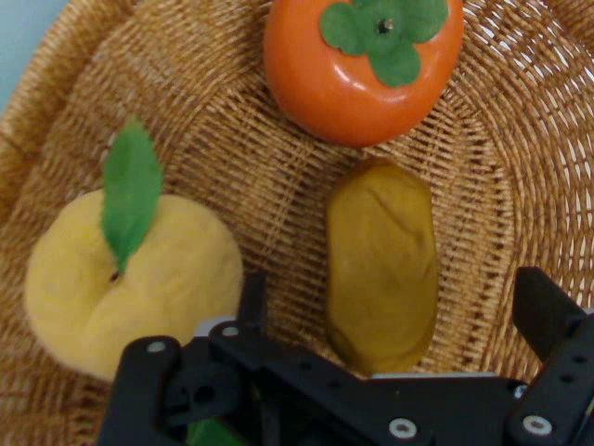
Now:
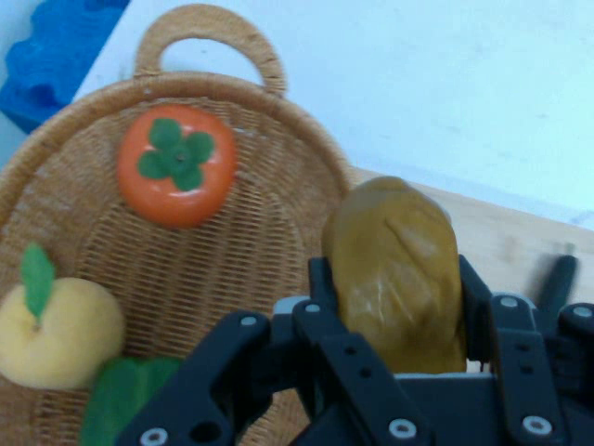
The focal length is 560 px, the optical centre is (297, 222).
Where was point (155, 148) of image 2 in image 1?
[349, 1]
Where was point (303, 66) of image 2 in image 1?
out of view
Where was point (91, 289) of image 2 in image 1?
[211, 223]
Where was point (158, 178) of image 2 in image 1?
[347, 54]
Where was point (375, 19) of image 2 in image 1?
out of view
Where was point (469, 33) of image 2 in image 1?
out of view
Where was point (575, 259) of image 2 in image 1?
out of view
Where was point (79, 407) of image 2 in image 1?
hidden
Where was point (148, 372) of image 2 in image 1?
hidden
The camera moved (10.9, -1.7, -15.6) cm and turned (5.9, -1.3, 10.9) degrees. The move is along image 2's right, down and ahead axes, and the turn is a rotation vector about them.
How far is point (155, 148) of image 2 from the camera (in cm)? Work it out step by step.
In image 1: (349, 1)
Lens distortion: small
Without the rotation = (349, 1) rotated by (-5.9, 1.3, -10.9) degrees = (324, 58)
Parallax in x = 324 - 155 = 169 px
Pixels from centre = 324 - 297 = 27 px
Depth = (focal length * move right - pixels from centre * move ahead) / parallax = (560 * 10.9 - 27 * (-15.6)) / 169 = (6104 - (-421.2)) / 169 = 6525.2 / 169 = 38.6 cm
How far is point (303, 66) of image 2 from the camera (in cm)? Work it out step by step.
In image 1: out of view, so can't triangulate
Depth ~ 49.9 cm
